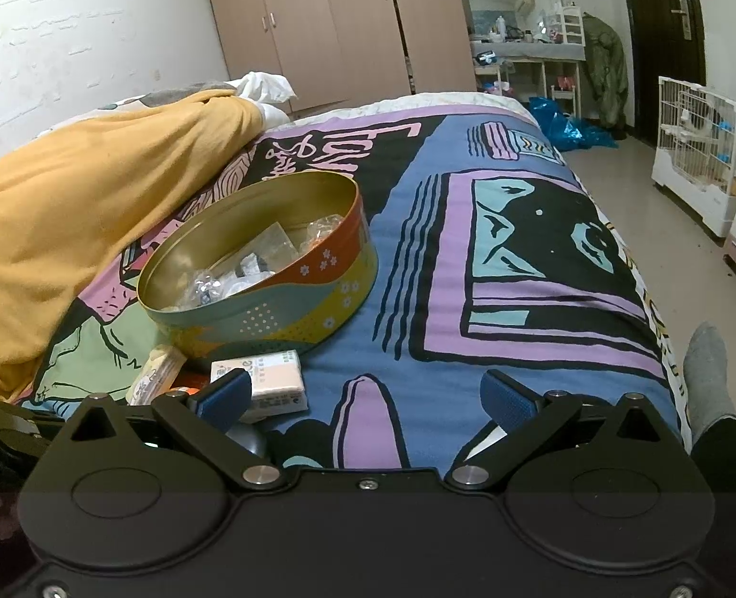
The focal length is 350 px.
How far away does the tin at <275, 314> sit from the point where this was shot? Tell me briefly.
28.8 cm.

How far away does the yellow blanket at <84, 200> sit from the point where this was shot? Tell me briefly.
49.0 cm.

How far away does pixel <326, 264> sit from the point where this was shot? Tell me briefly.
30.0 cm.

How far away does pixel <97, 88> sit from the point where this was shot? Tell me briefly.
102.5 cm.

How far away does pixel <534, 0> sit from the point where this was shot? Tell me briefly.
179.0 cm.

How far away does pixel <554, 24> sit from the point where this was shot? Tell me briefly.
170.3 cm.

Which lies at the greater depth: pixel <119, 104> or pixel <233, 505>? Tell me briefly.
That's pixel <119, 104>.

